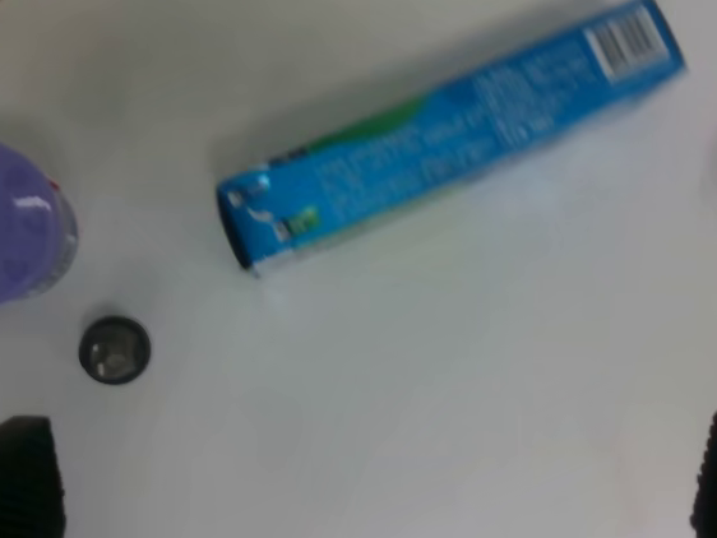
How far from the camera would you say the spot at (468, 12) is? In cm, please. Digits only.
43.7

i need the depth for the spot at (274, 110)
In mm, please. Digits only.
424

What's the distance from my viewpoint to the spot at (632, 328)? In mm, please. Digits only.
422

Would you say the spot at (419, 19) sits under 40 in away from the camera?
yes

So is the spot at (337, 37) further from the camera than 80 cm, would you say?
no

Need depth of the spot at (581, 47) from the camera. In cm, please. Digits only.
37.5

